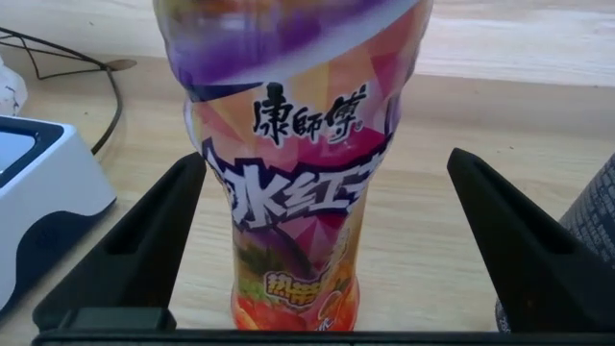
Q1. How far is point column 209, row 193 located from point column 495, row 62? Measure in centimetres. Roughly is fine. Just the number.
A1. 37

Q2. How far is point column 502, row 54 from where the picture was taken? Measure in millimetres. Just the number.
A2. 377

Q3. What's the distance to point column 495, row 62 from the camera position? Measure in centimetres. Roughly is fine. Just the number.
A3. 38

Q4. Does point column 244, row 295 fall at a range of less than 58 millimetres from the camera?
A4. No.

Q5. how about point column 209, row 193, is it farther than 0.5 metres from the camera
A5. No.

